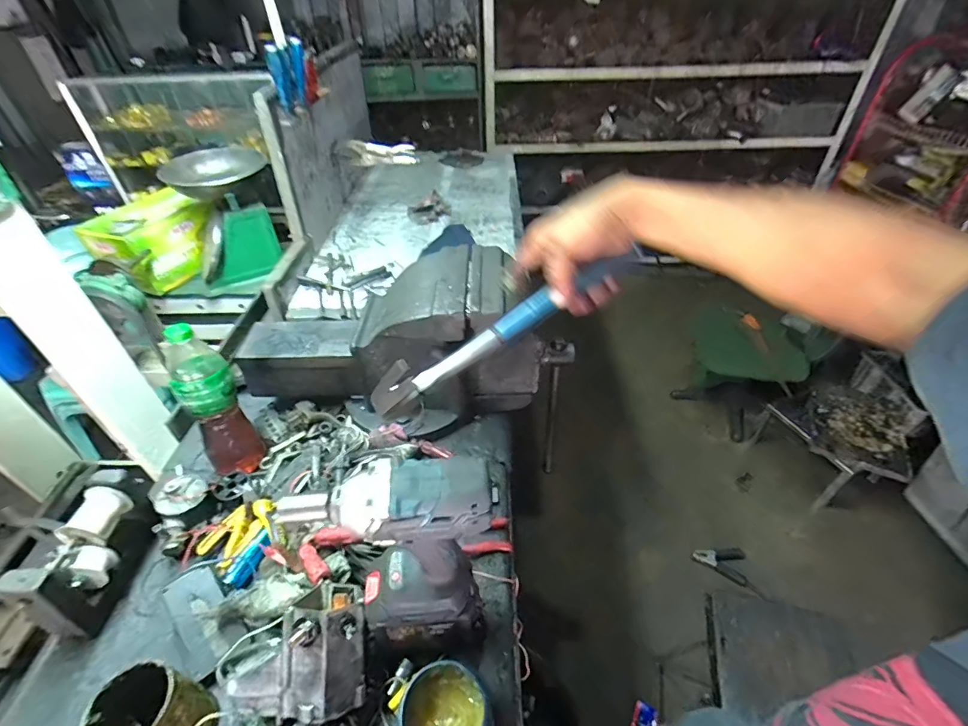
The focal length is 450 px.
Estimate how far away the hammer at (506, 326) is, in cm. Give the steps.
Edge pixels: (376, 413), (633, 250)
Real span parallel to the image plane ≈ 32.2 cm
Apparent span = √((633 - 376)² + (413 - 250)²) = 304 px
Distance = focal length · real span / apparent span = 450 · 32.2 / 304 = 47.7 cm
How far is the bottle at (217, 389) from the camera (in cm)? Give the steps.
Edge pixels: (177, 323), (242, 472)
Real span parallel to the image plane ≈ 24.9 cm
Apparent span = √((242 - 177)² + (472 - 323)²) = 163 px
Distance = focal length · real span / apparent span = 450 · 24.9 / 163 = 68.7 cm
